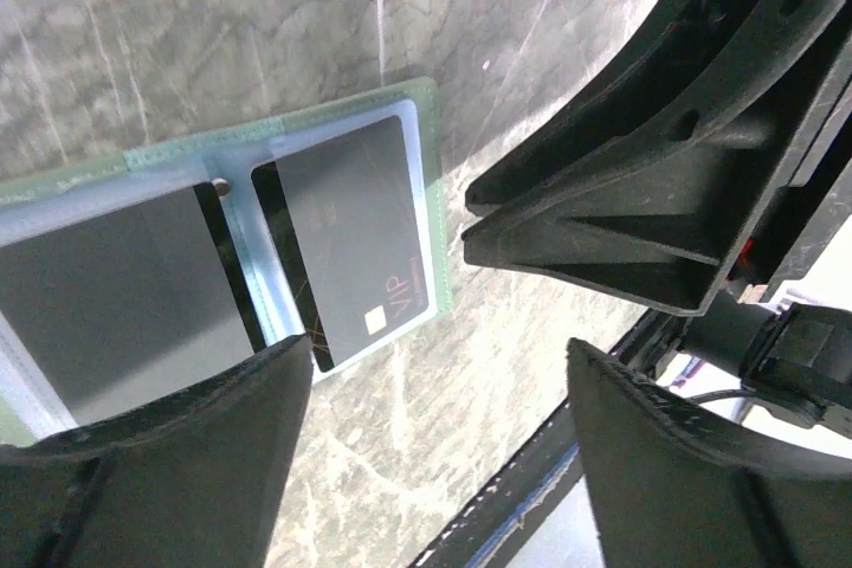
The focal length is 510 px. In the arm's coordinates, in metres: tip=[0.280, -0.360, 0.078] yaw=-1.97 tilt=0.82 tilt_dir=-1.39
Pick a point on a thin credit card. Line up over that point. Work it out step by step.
Thin credit card: at (335, 194)
Spot straight below the gripper: (327, 274)
Gap right in the picture ≈ 0.006 m
Gap up in the picture ≈ 0.031 m
Picture right, in the arm's axes = (cos(yaw), sin(yaw)) = (cos(-1.97), sin(-1.97)) = (-0.389, -0.921)
Picture up, in the arm's axes = (-sin(yaw), cos(yaw)) = (0.921, -0.389)
Move = gap right × picture right + gap up × picture up = 0.006 × (-0.389, -0.921) + 0.031 × (0.921, -0.389) = (0.026, -0.018) m
Target = tip + move = (0.280, -0.360) + (0.026, -0.018) = (0.306, -0.378) m
Distance to move = √(0.026² + (-0.018)²) = 0.032 m
Lined up to begin with (within 0.02 m)? 0.032 ≥ 0.02, so no
